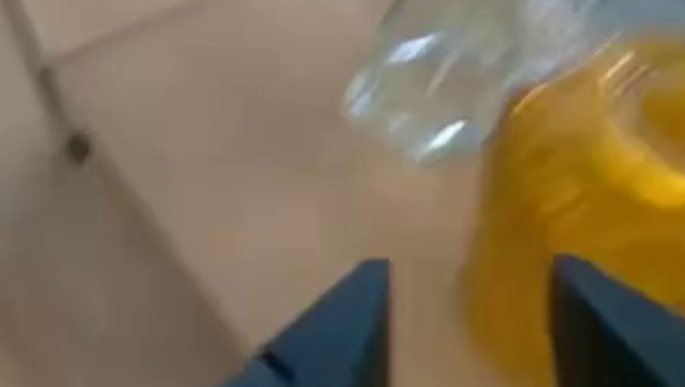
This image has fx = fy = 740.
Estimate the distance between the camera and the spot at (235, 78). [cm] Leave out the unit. 27.7
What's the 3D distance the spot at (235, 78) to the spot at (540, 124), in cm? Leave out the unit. 13.3
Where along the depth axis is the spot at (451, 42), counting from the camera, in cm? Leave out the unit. 24.5
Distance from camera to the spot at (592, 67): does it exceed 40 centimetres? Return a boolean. False
